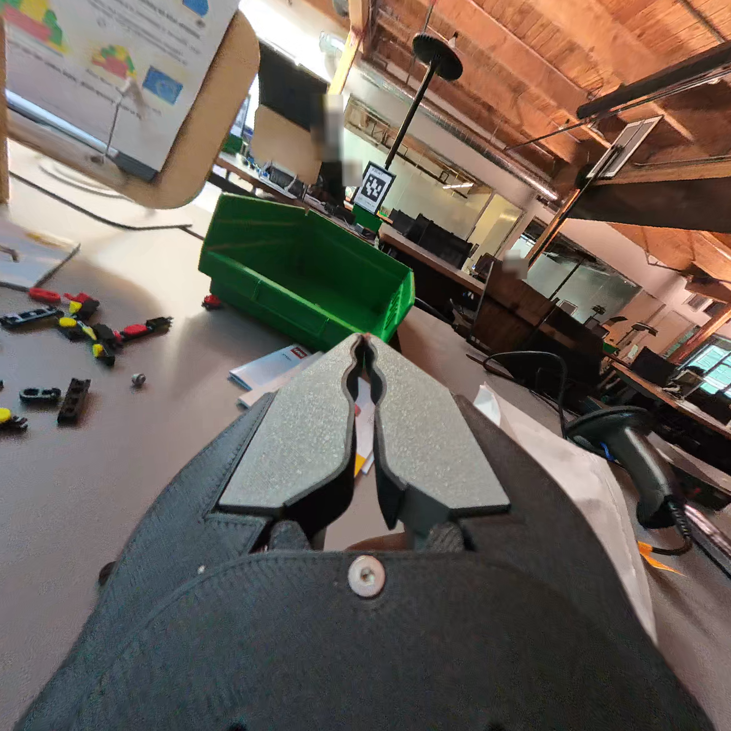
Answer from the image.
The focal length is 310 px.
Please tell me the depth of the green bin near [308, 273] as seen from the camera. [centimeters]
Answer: 57.2 centimeters
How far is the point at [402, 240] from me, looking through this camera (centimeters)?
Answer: 176.3 centimeters
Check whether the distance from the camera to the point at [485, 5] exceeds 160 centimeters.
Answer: Yes
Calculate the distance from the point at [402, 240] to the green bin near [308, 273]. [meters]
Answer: 1.349 meters
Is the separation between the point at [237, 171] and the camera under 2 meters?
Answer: Yes
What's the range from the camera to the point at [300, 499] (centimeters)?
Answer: 6.5 centimeters
